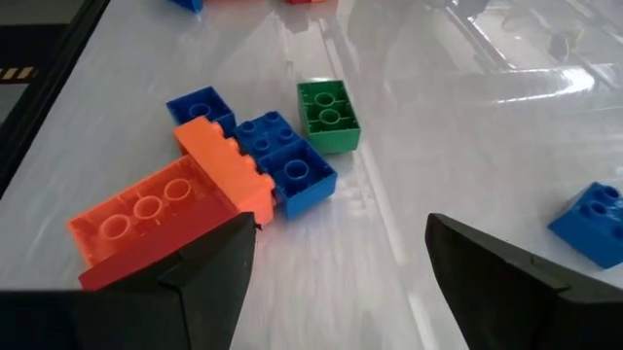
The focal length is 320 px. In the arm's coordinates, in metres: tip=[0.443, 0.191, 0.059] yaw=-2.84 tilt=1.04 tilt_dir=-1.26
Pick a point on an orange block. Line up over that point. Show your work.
Orange block: pixel (166, 210)
Spot straight below the gripper: (334, 285)
Offset right in the image: about -0.082 m
Offset up in the image: about 0.029 m
Image right, in the arm's axes = (cos(yaw), sin(yaw)) = (cos(-2.84), sin(-2.84)) = (-0.955, -0.297)
Image up, in the arm's axes = (-sin(yaw), cos(yaw)) = (0.297, -0.955)
Move = offset right * image right + offset up * image up = -0.082 * (-0.955, -0.297) + 0.029 * (0.297, -0.955) = (0.087, -0.003) m
Goal = tip + move = (0.443, 0.191) + (0.087, -0.003) = (0.530, 0.188) m
Distance to move = sqrt(0.087^2 + (-0.003)^2) = 0.087 m
Lined up before the move (within 0.02 m)? 0.087 >= 0.02, so no
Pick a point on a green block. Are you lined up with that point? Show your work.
Green block: pixel (329, 115)
Spot straight below the gripper: (334, 285)
Offset right in the image: about 0.000 m
Offset up in the image: about 0.098 m
Image right, in the arm's axes = (cos(yaw), sin(yaw)) = (cos(-2.84), sin(-2.84)) = (-0.955, -0.297)
Image up, in the arm's axes = (-sin(yaw), cos(yaw)) = (0.297, -0.955)
Move = offset right * image right + offset up * image up = 0.000 * (-0.955, -0.297) + 0.098 * (0.297, -0.955) = (0.029, -0.094) m
Goal = tip + move = (0.443, 0.191) + (0.029, -0.094) = (0.472, 0.097) m
Distance to move = sqrt(0.029^2 + (-0.094)^2) = 0.098 m
Lined up (within 0.02 m)? 0.098 >= 0.02, so no
